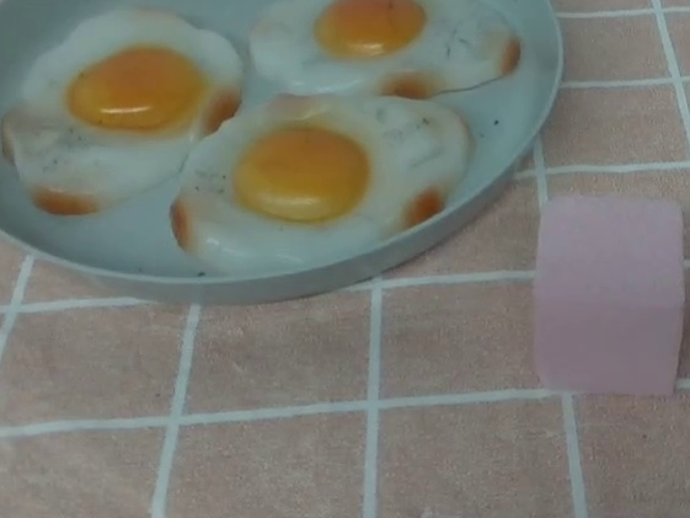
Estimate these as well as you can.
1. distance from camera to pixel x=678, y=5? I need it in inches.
14.6 in
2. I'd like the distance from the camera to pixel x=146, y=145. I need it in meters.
0.343 m
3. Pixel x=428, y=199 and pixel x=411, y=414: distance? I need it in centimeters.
6.8 cm
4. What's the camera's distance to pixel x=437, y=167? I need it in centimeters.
32.0 cm
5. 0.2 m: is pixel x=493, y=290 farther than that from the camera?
yes
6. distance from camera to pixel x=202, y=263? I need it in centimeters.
31.2 cm
